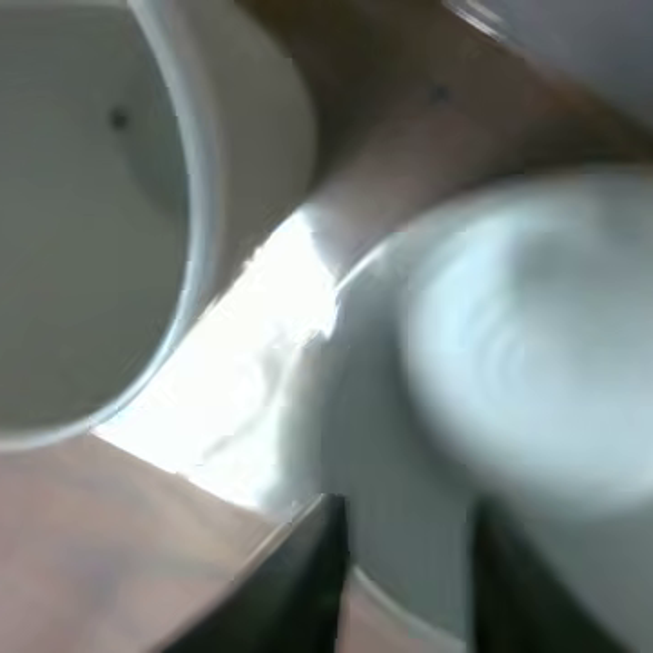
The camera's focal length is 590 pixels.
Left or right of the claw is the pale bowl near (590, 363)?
Right.
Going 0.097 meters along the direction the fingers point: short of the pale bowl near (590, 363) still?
No.
